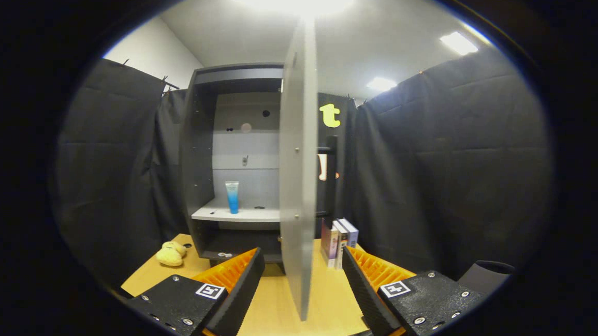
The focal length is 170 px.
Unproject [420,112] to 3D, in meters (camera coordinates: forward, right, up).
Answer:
(0.785, 0.727, 0.401)

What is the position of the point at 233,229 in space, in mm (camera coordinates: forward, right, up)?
(750, -332, -344)

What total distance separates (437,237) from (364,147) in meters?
1.022

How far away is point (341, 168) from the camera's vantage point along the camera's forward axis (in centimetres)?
143.0

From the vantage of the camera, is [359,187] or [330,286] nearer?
[330,286]

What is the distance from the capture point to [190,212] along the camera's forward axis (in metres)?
0.479

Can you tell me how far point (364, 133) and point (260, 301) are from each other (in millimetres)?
1528

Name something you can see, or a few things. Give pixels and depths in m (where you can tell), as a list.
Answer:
- wooden table (275, 306)
- yellow plush toy (171, 254)
- pale shelf (239, 214): 0.541 m
- dark grey cabinet (203, 156): 0.627 m

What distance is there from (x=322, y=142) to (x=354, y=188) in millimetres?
538

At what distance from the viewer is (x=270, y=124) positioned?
769mm

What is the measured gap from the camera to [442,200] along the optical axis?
0.633 m

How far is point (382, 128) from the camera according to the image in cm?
117.9

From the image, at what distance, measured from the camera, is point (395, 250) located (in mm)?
850

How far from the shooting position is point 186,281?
0.061 meters

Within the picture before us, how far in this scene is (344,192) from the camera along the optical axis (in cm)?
140.2

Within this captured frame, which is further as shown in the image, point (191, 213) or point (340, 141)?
point (340, 141)

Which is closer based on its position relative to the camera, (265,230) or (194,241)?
(194,241)

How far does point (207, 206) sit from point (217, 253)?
0.712 ft
